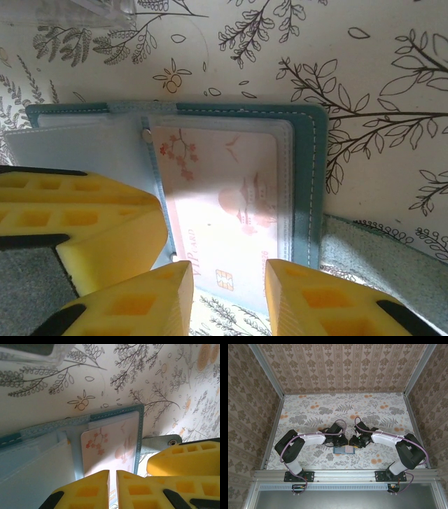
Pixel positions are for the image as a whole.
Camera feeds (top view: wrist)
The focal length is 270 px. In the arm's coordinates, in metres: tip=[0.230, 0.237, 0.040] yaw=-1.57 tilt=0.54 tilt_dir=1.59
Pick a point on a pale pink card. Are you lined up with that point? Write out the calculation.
Pale pink card: pixel (230, 202)
Where the gripper would land: (258, 233)
Gap right in the image ≈ -0.012 m
Gap up in the image ≈ 0.012 m
Image right, in the arm's axes = (cos(yaw), sin(yaw)) = (cos(-1.57), sin(-1.57)) = (0.001, -1.000)
Image up, in the arm's axes = (-sin(yaw), cos(yaw)) = (1.000, 0.001)
Move = gap right × image right + gap up × image up = -0.012 × (0.001, -1.000) + 0.012 × (1.000, 0.001) = (0.012, 0.012) m
New position = tip + move = (0.230, 0.237) + (0.012, 0.012) = (0.242, 0.249) m
Length of the move = √(0.012² + 0.012²) = 0.017 m
Lined up (within 0.02 m)? 0.017 < 0.02, so yes
